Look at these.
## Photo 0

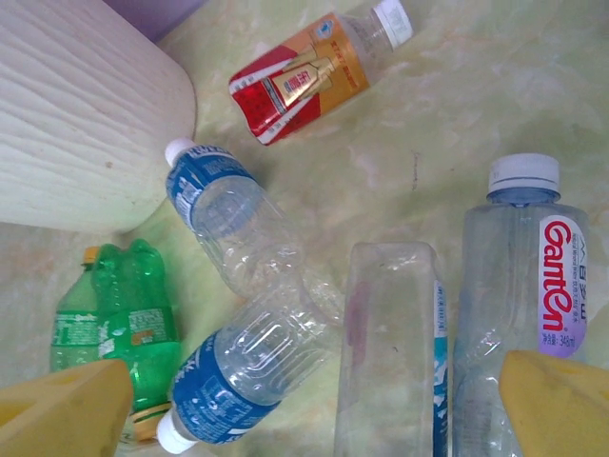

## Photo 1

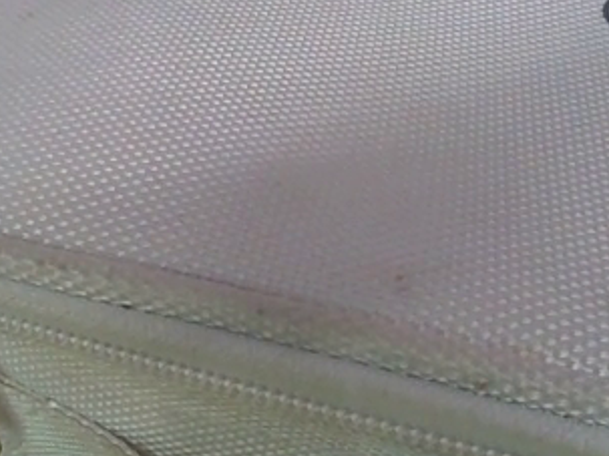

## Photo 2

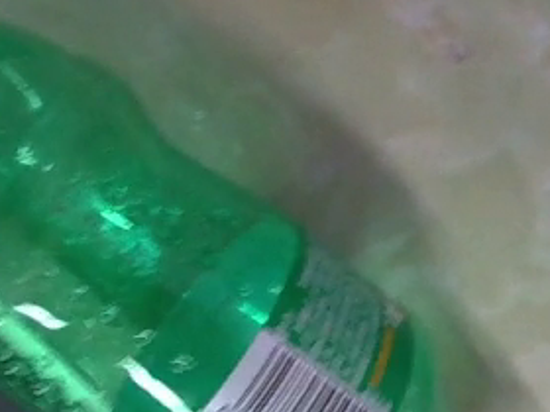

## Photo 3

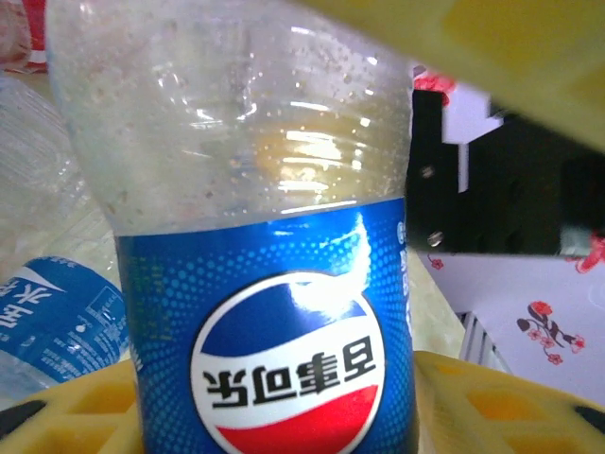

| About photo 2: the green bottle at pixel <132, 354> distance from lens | 0.128 metres |
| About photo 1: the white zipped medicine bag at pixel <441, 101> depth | 0.117 metres |
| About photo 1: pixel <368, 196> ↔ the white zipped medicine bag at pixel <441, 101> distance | 0.025 metres |
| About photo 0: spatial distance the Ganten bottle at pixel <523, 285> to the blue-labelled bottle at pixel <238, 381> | 0.162 metres |
